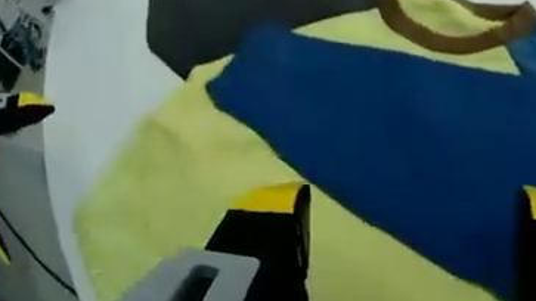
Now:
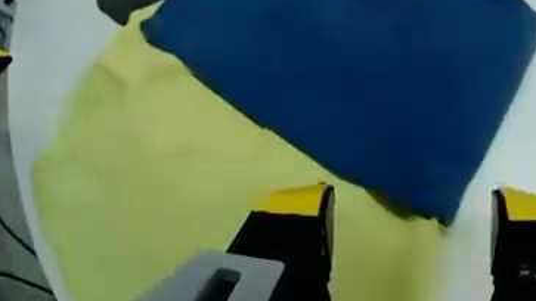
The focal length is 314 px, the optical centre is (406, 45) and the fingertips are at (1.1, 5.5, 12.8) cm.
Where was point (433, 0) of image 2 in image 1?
out of view
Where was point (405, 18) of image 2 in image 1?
[514, 108]
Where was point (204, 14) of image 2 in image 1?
[283, 84]
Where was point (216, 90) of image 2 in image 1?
[296, 168]
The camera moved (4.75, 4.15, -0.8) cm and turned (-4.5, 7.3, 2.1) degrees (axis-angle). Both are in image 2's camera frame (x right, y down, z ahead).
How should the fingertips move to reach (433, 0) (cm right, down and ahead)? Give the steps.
Same point in image 1: out of view, so can't triangulate
Depth by eye ~ 21.7 cm
Right of the camera = (x - centre x) * depth / focal length = (433 - 406) * 21.7 / 314 = 1.9 cm
Down from the camera = (y - centre y) * depth / focal length = (0 - 45) * 21.7 / 314 = -3.1 cm
Offset = (right, down, depth) - fingertips = (1.9, -3.1, 21.7) - (1.1, 5.5, 12.8) = (0.8, -8.6, 8.9) cm
Between the fingers? no
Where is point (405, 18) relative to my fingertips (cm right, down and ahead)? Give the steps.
Same point in image 1: (514, 108)
Lens distortion: too large to triangulate
Depth by eye ~ 20.7 cm
Right of the camera = (x - centre x) * depth / focal length = (405 - 406) * 20.7 / 314 = -0.1 cm
Down from the camera = (y - centre y) * depth / focal length = (18 - 45) * 20.7 / 314 = -1.8 cm
Offset = (right, down, depth) - fingertips = (-0.1, -1.8, 20.7) - (1.1, 5.5, 12.8) = (-1.2, -7.3, 7.9) cm
Between the fingers? no
